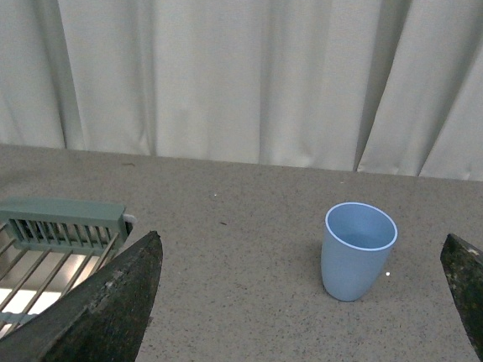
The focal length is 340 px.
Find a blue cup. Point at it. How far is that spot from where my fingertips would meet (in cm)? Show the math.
Where the fingertips would meet: pixel (298, 252), depth ~ 10.2 cm
Blue cup: pixel (357, 251), depth ~ 34.1 cm
Forward = object depth - fingertip depth = 34.1 - 10.2 = 23.9 cm
Right of the fingertips ~ 8.2 cm
Down from the fingertips ~ 4.9 cm
Straight-line distance = sqrt(forward**2 + right**2 + down**2) = sqrt(23.9**2 + 8.2**2 + 4.9**2) = 25.7 cm
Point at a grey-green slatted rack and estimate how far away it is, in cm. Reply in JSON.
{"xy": [59, 228], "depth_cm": 50.9}
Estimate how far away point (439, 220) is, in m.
0.557
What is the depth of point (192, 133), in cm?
64.2
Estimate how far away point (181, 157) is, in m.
0.669
